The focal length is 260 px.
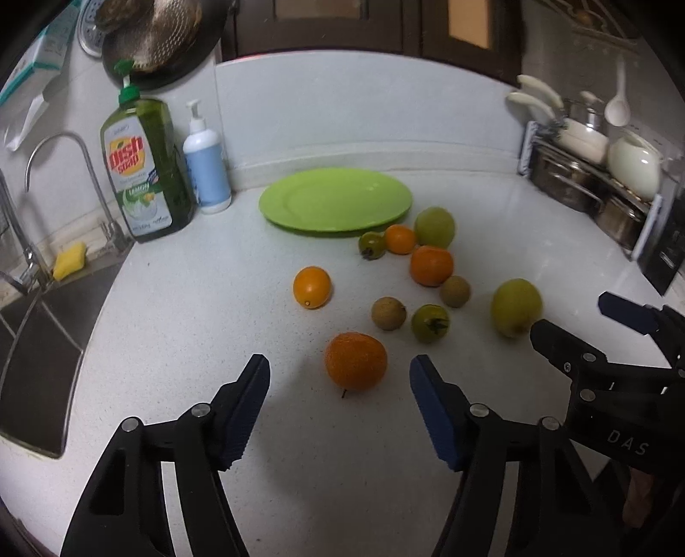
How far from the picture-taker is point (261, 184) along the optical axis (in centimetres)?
44.3

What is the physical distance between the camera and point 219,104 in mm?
329

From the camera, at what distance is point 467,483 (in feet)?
0.146

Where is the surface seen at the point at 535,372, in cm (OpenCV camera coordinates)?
(16.5, 6.9, 16.8)

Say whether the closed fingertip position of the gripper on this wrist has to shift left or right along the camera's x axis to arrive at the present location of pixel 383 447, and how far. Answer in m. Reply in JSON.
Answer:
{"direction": "right", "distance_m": 0.028}

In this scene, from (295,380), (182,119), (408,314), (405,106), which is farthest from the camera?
(405,106)

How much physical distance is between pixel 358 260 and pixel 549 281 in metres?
0.241

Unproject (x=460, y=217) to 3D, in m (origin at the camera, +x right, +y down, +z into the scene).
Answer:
(0.179, -0.108, 0.350)

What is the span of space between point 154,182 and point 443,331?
0.394 meters

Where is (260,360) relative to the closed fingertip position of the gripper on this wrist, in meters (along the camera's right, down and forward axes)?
(-0.033, -0.005, -0.025)

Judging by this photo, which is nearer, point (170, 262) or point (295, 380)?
point (295, 380)

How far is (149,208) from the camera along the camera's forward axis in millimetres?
297

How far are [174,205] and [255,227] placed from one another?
0.138 m

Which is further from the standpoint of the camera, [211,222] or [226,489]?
[211,222]

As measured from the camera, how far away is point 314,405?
0.543ft

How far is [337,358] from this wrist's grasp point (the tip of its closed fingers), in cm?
2.6

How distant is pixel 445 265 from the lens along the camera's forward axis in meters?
0.225

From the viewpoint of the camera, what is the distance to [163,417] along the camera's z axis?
5.90 inches

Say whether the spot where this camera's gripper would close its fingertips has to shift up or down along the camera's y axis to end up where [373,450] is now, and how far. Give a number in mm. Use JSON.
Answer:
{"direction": "down", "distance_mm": 65}

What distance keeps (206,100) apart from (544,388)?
584mm

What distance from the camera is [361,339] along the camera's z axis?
0.161m

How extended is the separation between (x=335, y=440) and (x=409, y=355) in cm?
8.4

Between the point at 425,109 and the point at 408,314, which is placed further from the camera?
the point at 425,109

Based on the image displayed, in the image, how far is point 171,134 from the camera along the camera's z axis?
0.926ft

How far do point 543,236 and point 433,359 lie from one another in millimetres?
327

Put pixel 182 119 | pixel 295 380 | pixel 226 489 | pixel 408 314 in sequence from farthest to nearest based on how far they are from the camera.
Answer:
1. pixel 182 119
2. pixel 408 314
3. pixel 295 380
4. pixel 226 489

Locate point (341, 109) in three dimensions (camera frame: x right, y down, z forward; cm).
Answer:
(0.4, -33.0, 39.5)
